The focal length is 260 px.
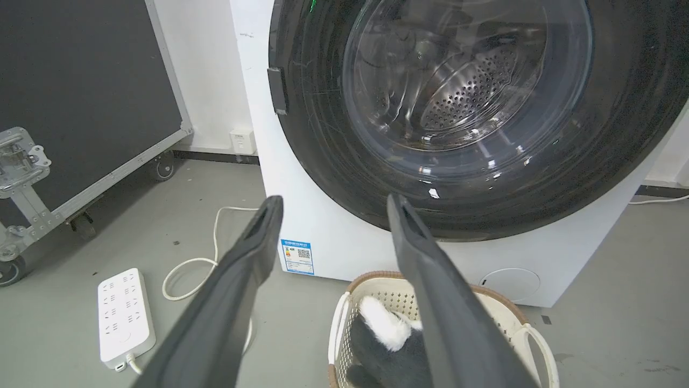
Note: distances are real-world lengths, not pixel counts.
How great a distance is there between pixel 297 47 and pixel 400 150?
226 millimetres

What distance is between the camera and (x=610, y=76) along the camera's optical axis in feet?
0.958

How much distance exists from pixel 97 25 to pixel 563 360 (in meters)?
1.399

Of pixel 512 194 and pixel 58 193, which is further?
pixel 58 193

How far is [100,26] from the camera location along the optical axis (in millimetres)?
707

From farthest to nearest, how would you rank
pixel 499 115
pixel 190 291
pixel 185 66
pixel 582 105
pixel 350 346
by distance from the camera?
pixel 185 66
pixel 190 291
pixel 350 346
pixel 499 115
pixel 582 105

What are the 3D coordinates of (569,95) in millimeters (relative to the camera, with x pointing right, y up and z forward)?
(304, 125, 341)

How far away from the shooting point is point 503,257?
0.492 meters

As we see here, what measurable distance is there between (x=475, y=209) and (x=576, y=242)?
0.222 m

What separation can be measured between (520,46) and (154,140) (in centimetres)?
112.1

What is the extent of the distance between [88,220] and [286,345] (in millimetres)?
759

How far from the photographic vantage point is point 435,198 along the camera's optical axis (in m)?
0.412

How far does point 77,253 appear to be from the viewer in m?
0.765

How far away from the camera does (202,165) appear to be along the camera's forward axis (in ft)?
3.901

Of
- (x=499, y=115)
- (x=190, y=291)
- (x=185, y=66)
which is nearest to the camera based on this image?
(x=499, y=115)

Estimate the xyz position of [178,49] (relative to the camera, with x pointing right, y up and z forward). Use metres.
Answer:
(-0.606, 0.511, 0.950)

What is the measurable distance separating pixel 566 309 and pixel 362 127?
0.625 metres

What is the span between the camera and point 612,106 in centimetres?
29.6

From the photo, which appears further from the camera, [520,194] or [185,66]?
[185,66]

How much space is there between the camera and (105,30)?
72.4 cm

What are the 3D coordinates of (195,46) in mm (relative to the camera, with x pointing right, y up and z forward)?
(-536, 513, 935)

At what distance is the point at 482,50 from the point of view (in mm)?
353
